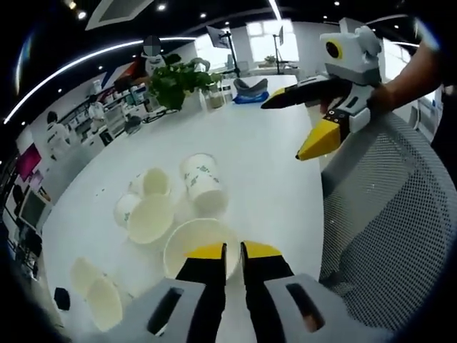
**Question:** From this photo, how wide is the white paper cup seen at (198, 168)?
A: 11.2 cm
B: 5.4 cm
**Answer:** B: 5.4 cm

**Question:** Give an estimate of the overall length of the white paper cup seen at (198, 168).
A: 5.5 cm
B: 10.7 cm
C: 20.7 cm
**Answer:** B: 10.7 cm

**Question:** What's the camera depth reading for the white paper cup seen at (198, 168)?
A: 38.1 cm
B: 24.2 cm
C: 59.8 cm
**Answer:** B: 24.2 cm

